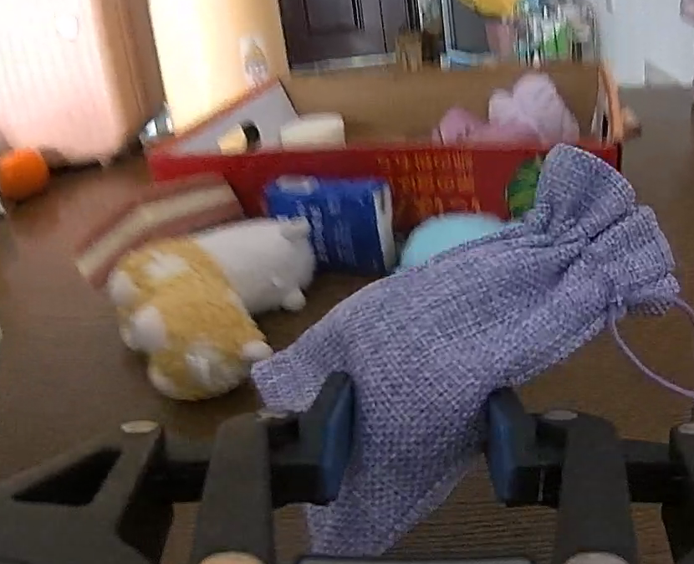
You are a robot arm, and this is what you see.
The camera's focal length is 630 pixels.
(1) Can you tell me which is farther away, the surface at (204, 44) or the surface at (188, 308)?
Solution: the surface at (204, 44)
(2) Can you tell me which is farther away, the surface at (31, 141) or the surface at (334, 279)?
Solution: the surface at (31, 141)
(3) Can you tell me which is farther away, the surface at (568, 371) or the surface at (352, 534)?
Solution: the surface at (568, 371)
(4) How far from the camera would you say the surface at (626, 75) is?
Solution: 164.8 centimetres
(5) Could you work out the distance between the surface at (626, 75) and the surface at (31, 141)?
Solution: 161.7 centimetres
(6) Checking: how far is the surface at (352, 534) from the surface at (204, 44)?
Solution: 56.1 centimetres
(7) The surface at (334, 279) to the surface at (188, 308), how far?
Solution: 12.3 centimetres
